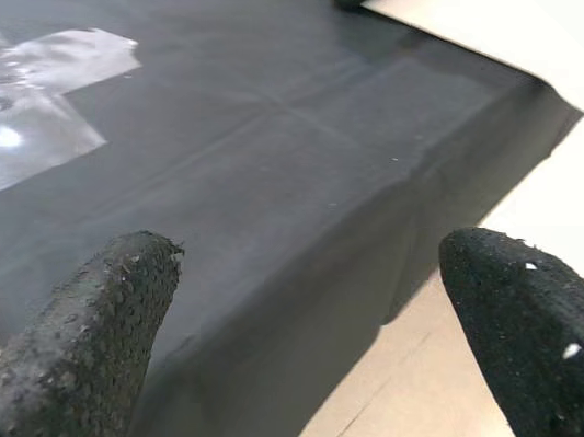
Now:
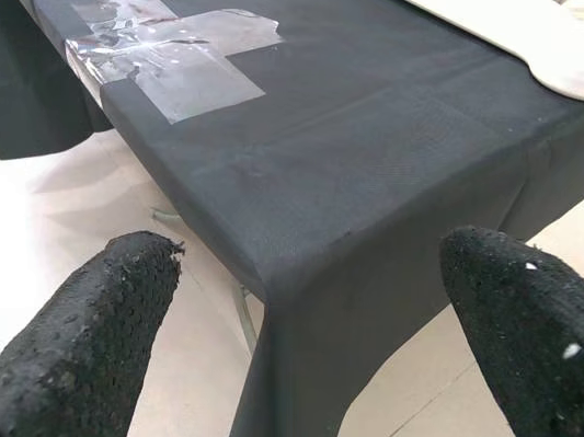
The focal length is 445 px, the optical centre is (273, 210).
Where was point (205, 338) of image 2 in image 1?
hidden
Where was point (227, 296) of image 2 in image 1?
hidden
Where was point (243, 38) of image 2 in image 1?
[90, 67]
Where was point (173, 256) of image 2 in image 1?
on the gripper
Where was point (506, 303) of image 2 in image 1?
on the gripper
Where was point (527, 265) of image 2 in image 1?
on the gripper
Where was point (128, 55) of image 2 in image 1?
out of view
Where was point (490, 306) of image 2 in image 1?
on the gripper
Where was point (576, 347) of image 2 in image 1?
on the gripper
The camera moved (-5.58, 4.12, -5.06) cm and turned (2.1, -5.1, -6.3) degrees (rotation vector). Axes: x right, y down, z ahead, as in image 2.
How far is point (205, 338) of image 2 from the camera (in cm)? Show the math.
Same point in image 1: hidden, so can't triangulate
Depth ≈ 88.3 cm
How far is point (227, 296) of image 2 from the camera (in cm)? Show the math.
Same point in image 1: hidden, so can't triangulate
Depth ≈ 93.3 cm
